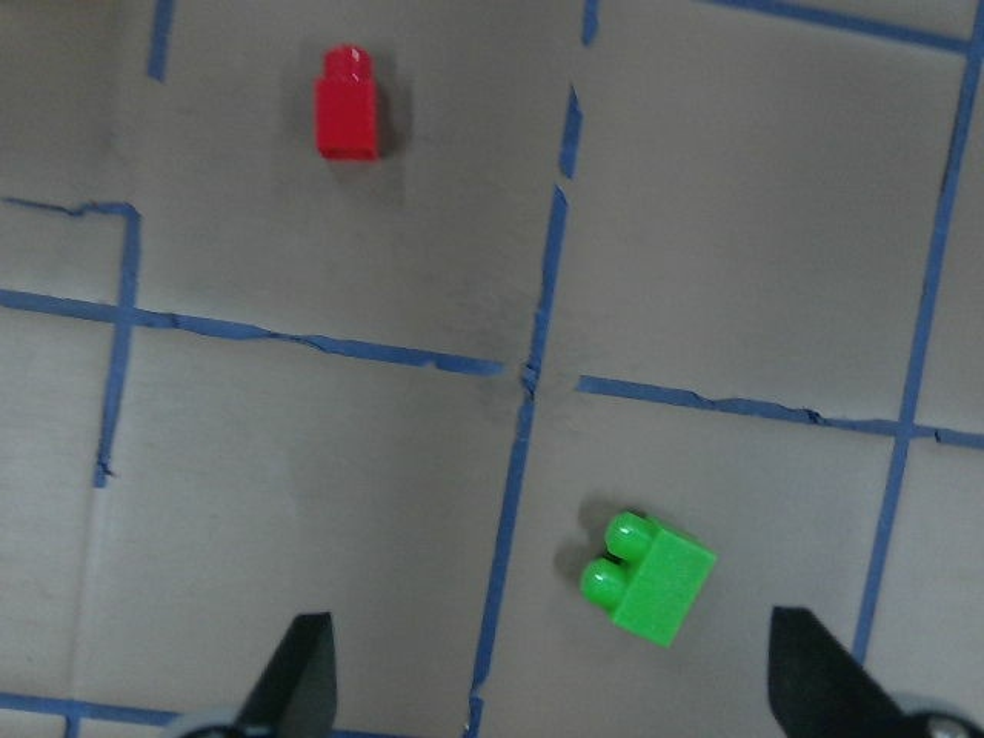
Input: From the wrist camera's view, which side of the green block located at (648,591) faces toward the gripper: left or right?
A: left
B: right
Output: A
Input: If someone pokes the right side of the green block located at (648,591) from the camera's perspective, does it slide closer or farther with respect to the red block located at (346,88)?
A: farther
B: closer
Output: B
